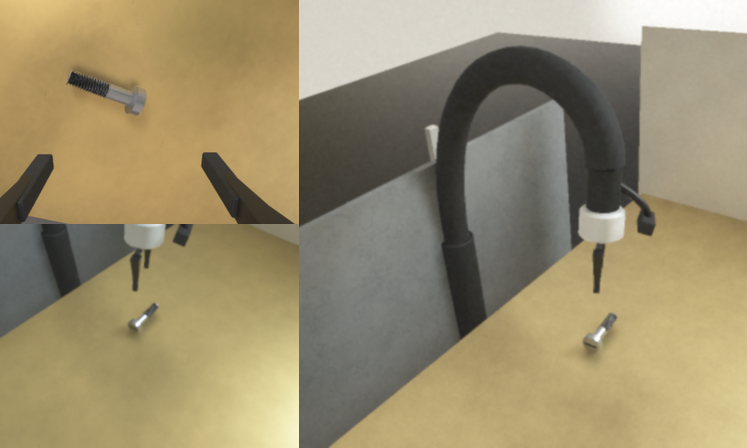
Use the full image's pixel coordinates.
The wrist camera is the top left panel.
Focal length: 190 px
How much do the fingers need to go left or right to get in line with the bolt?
Roughly 1.8 cm to the left for the bolt.

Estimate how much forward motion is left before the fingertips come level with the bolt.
Around 11.3 cm forward.

